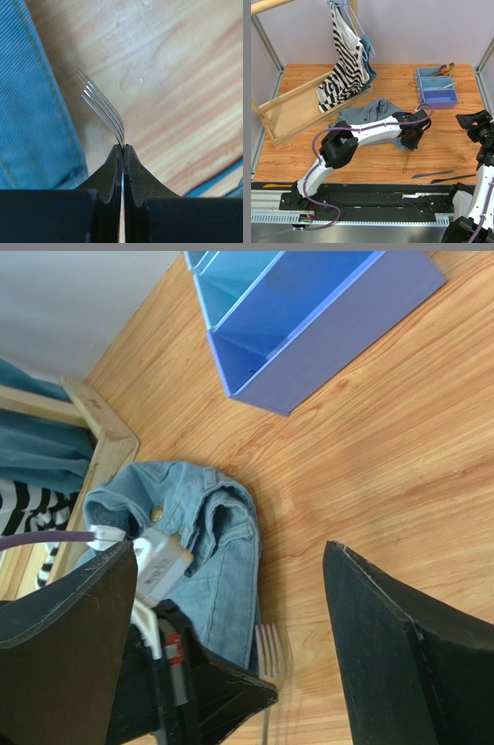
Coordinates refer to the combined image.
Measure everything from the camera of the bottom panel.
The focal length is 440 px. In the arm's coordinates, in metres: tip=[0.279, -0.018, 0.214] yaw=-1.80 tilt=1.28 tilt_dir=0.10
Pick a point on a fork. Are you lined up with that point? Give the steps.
Fork: at (270, 647)
Spot straight below the gripper: (461, 575)
Gap right in the image ≈ -0.169 m
Gap up in the image ≈ -0.053 m
Image right, in the arm's axes = (cos(yaw), sin(yaw)) = (cos(-1.80), sin(-1.80)) = (-0.227, -0.974)
Image up, in the arm's axes = (-sin(yaw), cos(yaw)) = (0.974, -0.227)
Move = gap right × image right + gap up × image up = -0.169 × (-0.227, -0.974) + (-0.053) × (0.974, -0.227) = (-0.013, 0.177) m
Goal = tip + move = (0.279, -0.018) + (-0.013, 0.177) = (0.266, 0.159) m
Length of the move = √((-0.013)² + 0.177²) = 0.177 m
Lined up (within 0.02 m)? 0.177 ≥ 0.02, so no
